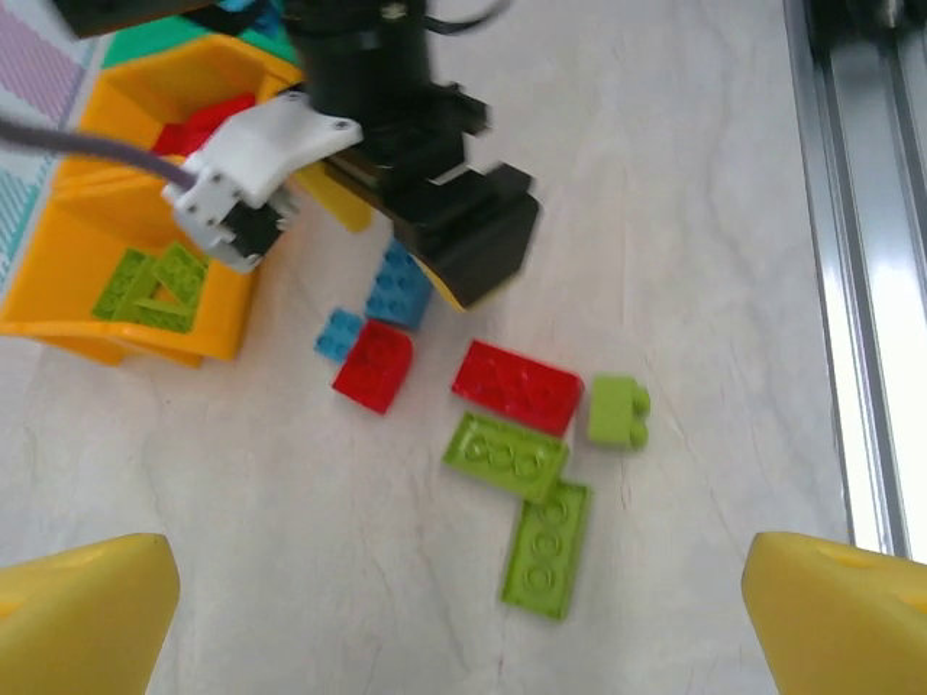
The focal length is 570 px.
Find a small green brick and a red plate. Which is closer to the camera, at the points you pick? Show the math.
Small green brick: at (619, 411), depth ≈ 26.2 cm
Red plate: at (517, 387), depth ≈ 29.7 cm
Comparison: 26.2 < 29.7
Answer: small green brick
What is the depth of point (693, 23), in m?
0.36
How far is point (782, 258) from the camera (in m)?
0.29
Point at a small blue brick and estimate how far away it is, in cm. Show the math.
Location: (338, 333)
Edges: (326, 356), (351, 313)
Apparent size = √((351 - 326)² + (356 - 313)²) = 50 px
Real size ≈ 3.1 cm
Distance = focal length × real size / apparent size = 570 × 3.1 / 50 = 35.3 cm
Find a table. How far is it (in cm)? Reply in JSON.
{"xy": [681, 217], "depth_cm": 31.6}
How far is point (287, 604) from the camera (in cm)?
32.9
